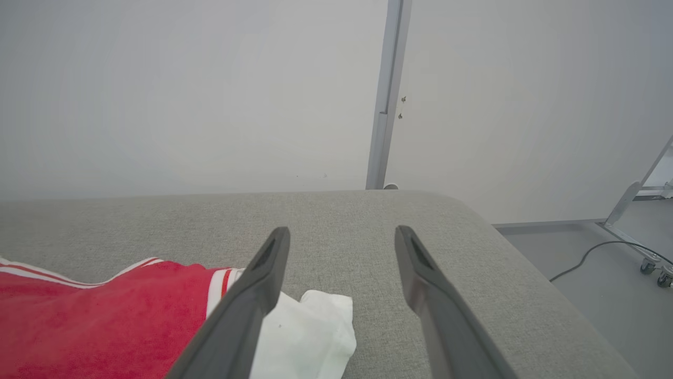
Range to pixel 425,149?
1. 67 centimeters
2. 106 centimeters
1
depth of pixel 459,148
1. 113 centimeters
2. 68 centimeters
2
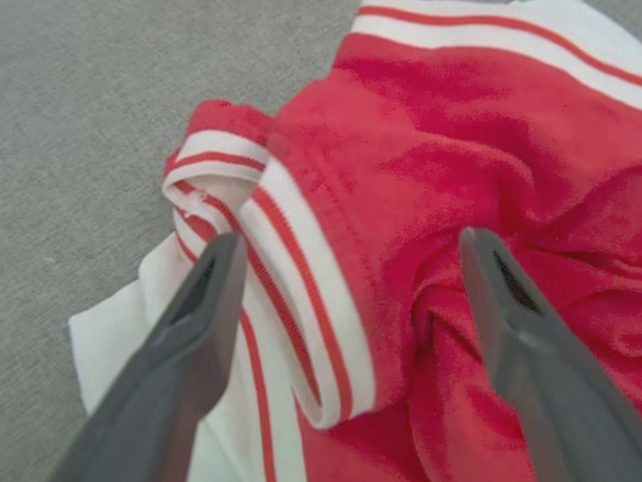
Range to pixel 609,4?
1. 39 centimeters
2. 25 centimeters
2
depth of pixel 113,131
1. 11 centimeters
2. 5 centimeters
3. 23 centimeters
3
